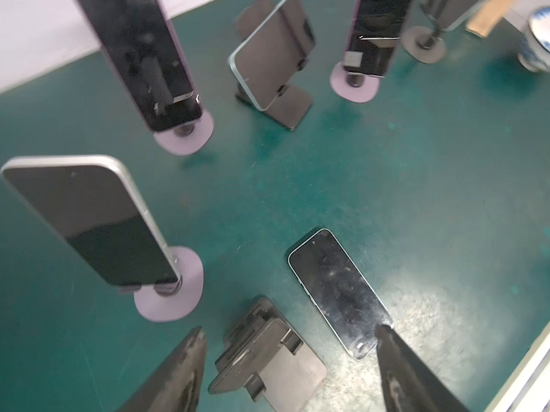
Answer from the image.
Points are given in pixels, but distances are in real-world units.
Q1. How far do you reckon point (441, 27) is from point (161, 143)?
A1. 18.8 inches

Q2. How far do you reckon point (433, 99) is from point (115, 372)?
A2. 23.2 inches

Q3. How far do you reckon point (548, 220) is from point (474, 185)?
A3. 4.7 inches

